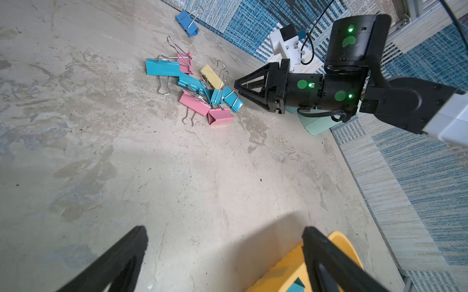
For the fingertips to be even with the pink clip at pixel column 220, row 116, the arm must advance 8.6 inches.
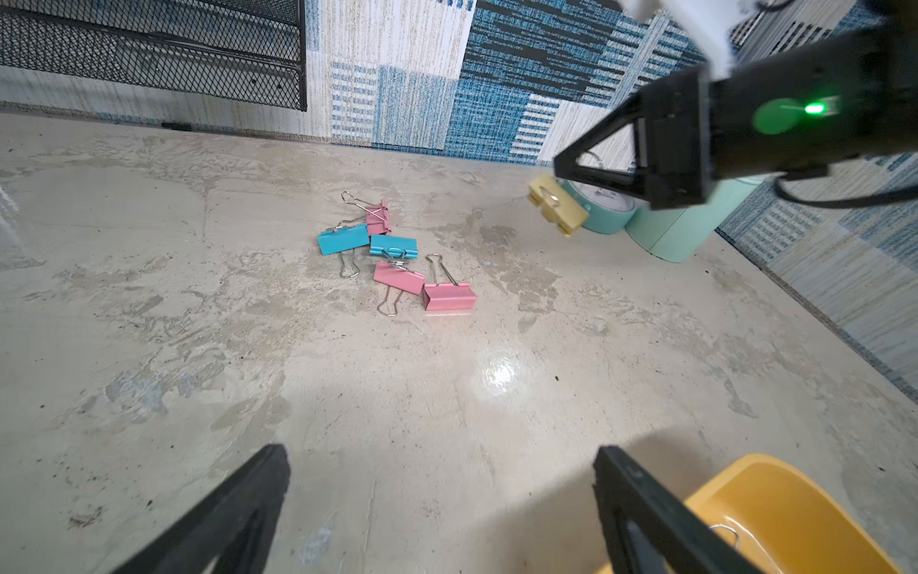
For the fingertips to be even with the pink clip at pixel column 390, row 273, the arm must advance 9.0 inches.
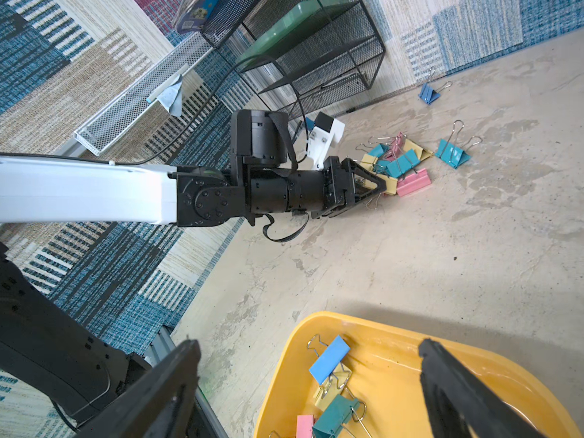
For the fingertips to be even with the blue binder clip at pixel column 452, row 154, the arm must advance 12.3 inches.
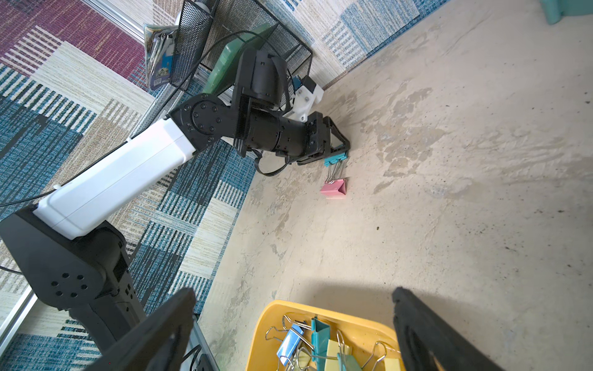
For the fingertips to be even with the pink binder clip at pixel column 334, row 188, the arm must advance 10.9 inches.
